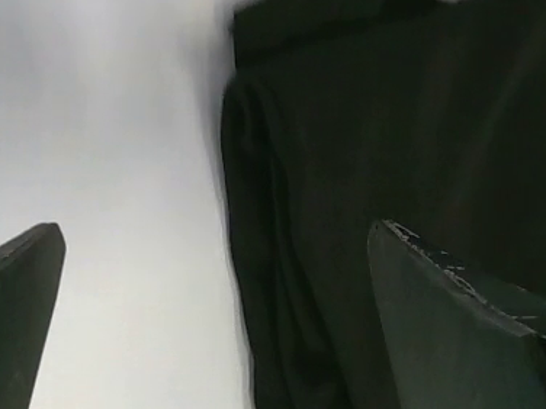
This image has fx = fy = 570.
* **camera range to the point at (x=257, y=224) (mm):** 212
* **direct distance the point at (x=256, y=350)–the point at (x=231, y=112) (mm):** 96
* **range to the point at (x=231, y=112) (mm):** 196
